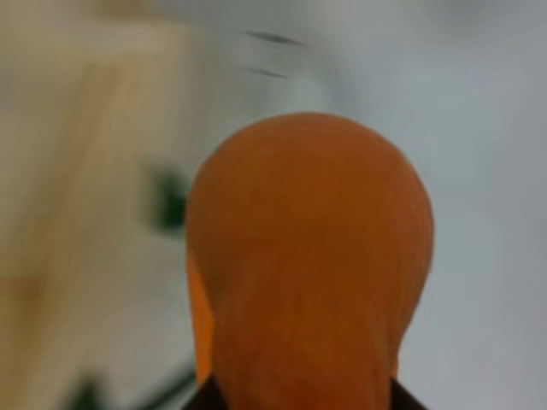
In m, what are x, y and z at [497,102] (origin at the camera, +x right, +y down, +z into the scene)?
(0.144, -0.067, 0.341)

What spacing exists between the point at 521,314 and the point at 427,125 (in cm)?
13.5

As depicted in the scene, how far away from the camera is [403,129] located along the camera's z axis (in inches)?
14.27

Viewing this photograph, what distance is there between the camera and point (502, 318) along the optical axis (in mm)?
332

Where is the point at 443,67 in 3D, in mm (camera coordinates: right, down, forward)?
(113, -94, 355)

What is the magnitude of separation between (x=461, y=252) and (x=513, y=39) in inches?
5.57

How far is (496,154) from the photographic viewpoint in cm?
33.9

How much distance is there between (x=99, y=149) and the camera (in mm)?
447

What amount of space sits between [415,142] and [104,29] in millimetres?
267

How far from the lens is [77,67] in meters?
0.440

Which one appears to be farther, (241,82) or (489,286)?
(241,82)

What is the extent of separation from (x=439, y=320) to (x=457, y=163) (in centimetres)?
10.5

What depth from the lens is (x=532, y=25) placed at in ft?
1.100

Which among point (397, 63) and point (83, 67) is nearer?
point (397, 63)

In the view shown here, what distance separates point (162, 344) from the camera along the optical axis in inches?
16.64

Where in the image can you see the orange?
(308, 256)

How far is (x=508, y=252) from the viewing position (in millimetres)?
333
